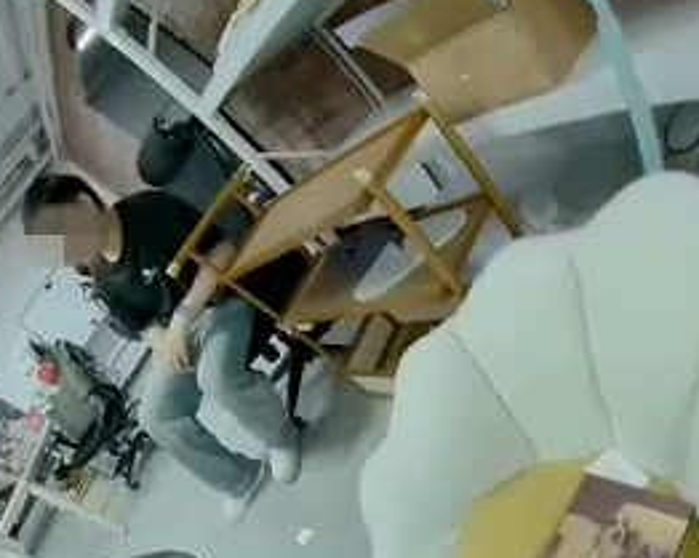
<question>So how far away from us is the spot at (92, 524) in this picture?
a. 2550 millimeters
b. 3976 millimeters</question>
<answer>a</answer>
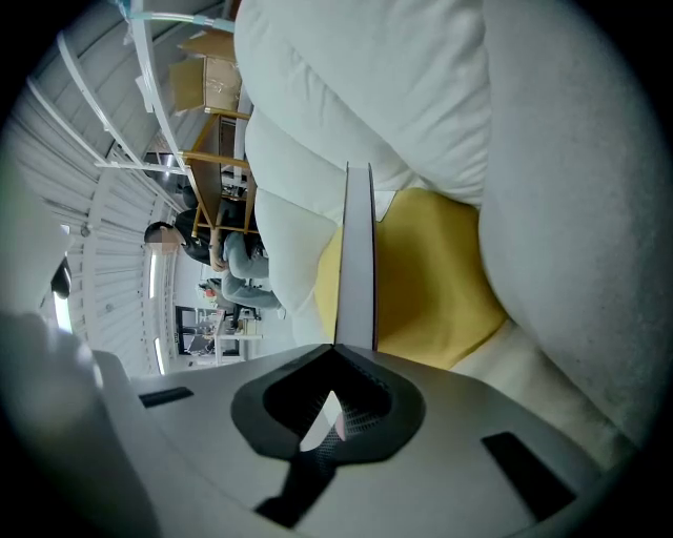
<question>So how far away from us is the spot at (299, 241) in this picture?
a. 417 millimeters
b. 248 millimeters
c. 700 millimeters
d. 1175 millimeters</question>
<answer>a</answer>
